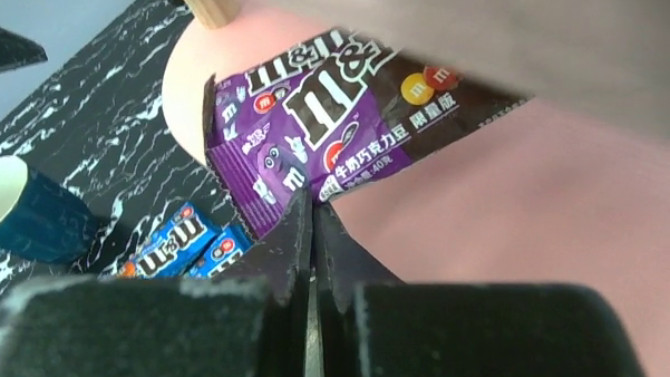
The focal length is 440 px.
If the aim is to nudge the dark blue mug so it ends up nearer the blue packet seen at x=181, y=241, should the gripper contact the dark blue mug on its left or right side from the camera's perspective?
left
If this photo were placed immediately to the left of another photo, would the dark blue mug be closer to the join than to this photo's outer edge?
no
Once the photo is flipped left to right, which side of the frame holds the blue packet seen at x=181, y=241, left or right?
right
